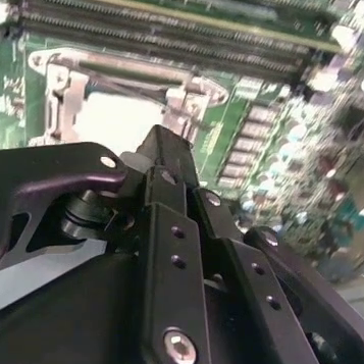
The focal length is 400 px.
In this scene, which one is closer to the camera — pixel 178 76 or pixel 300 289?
pixel 300 289

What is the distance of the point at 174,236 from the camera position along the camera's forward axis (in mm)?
90

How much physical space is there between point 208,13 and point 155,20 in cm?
3.5

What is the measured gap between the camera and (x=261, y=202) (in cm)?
27.2

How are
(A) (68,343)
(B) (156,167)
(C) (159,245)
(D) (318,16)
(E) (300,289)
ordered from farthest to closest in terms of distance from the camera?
(D) (318,16), (B) (156,167), (E) (300,289), (C) (159,245), (A) (68,343)

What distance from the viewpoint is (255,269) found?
0.321 feet

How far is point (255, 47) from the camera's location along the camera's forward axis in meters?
0.19

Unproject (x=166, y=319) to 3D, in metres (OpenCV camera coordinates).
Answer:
(-0.003, 0.023, 0.067)

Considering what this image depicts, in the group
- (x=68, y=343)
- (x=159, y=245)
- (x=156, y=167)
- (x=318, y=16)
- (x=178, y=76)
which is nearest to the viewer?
(x=68, y=343)

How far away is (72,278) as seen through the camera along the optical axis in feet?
0.25

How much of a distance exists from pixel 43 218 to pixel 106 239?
18 millimetres

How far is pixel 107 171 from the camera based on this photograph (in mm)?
110

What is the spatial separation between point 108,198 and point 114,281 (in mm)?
35

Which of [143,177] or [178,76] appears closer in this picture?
[143,177]

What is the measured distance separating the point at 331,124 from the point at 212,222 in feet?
0.46

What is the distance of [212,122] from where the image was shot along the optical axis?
22.7cm

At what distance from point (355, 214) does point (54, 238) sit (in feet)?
0.72

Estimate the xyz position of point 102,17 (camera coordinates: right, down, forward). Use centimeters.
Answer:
(-3.7, -7.5, 18.0)

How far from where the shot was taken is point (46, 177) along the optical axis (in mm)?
90

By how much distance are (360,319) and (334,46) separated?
0.11 meters

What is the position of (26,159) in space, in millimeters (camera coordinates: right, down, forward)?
(-37, -5, 92)

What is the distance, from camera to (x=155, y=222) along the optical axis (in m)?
0.09

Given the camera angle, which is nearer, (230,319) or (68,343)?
(68,343)
